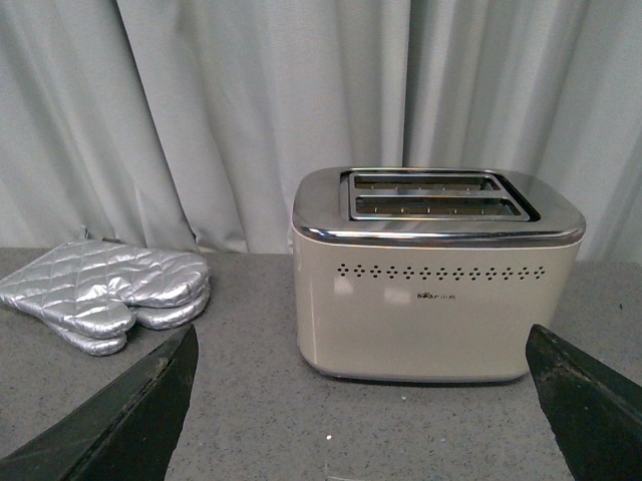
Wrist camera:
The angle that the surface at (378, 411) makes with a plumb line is 90 deg.
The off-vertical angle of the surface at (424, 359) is 1 deg.
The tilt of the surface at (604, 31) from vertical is 2 deg.
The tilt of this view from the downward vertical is 60 deg.
